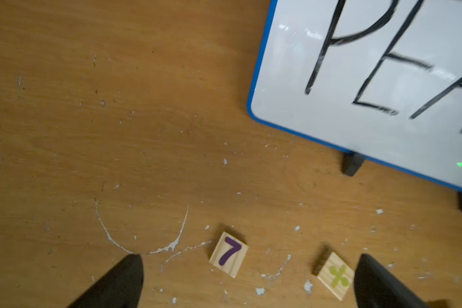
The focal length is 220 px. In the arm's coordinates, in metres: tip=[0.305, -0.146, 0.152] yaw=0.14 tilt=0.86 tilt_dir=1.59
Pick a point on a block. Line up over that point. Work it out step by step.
Block: pixel (230, 251)
Where the gripper would land: (221, 247)
Error right in the image ≈ 0.009 m
Error up in the image ≈ -0.003 m
Image right, in the arm's axes = (cos(yaw), sin(yaw)) = (cos(0.14), sin(0.14)) = (0.990, 0.140)
Image up, in the arm's axes = (-sin(yaw), cos(yaw)) = (-0.140, 0.990)
Move = error right × image right + error up × image up = 0.009 × (0.990, 0.140) + (-0.003) × (-0.140, 0.990) = (0.009, -0.002) m
New position = tip + move = (0.305, -0.146) + (0.009, -0.002) = (0.314, -0.148) m
Length of the move = √(0.009² + (-0.002)²) = 0.009 m
Lined up before moving (within 0.02 m)? 0.009 < 0.02, so yes
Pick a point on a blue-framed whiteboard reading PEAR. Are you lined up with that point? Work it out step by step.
Blue-framed whiteboard reading PEAR: pixel (403, 67)
Where the gripper would land: (221, 247)
Error right in the image ≈ 0.154 m
Error up in the image ≈ 0.141 m
Image right, in the arm's axes = (cos(yaw), sin(yaw)) = (cos(0.14), sin(0.14)) = (0.990, 0.140)
Image up, in the arm's axes = (-sin(yaw), cos(yaw)) = (-0.140, 0.990)
Move = error right × image right + error up × image up = 0.154 × (0.990, 0.140) + 0.141 × (-0.140, 0.990) = (0.133, 0.161) m
New position = tip + move = (0.305, -0.146) + (0.133, 0.161) = (0.438, 0.015) m
Length of the move = √(0.133² + 0.161²) = 0.209 m
Lined up (within 0.02 m)? 0.209 ≥ 0.02, so no
